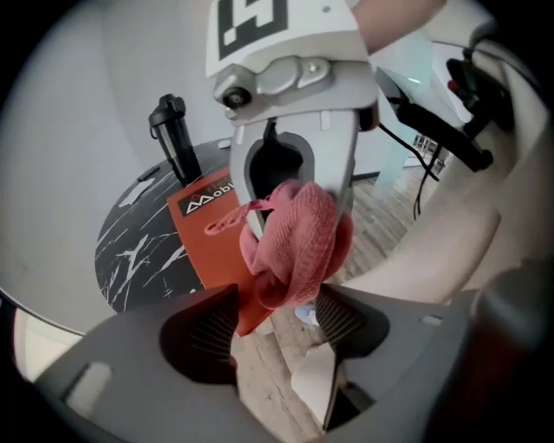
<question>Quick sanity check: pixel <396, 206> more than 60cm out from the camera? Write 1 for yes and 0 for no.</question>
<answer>1</answer>
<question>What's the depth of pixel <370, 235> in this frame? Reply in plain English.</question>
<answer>Looks like 110.3cm.</answer>
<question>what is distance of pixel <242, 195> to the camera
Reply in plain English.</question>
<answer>It's 12.3cm away.</answer>
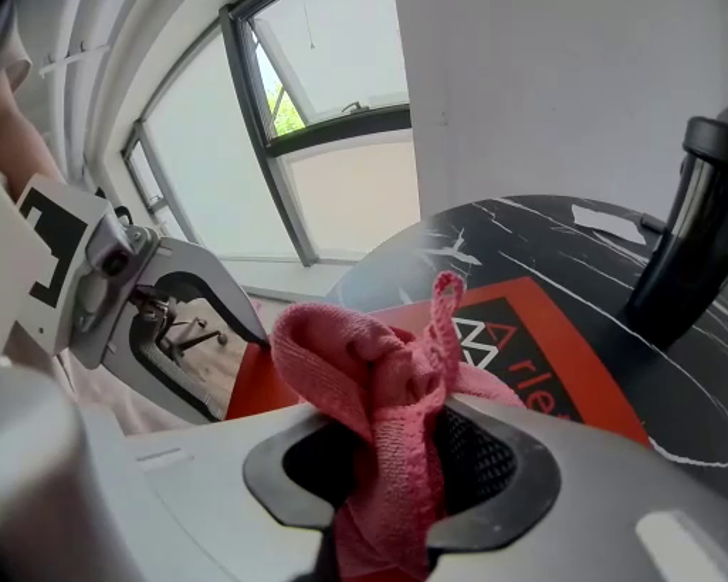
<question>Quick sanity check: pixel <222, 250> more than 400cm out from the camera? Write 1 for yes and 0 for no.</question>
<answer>0</answer>
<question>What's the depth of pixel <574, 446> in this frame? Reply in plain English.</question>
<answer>Looks like 3.3cm.</answer>
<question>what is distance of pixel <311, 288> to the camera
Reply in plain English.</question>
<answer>It's 135.8cm away.</answer>
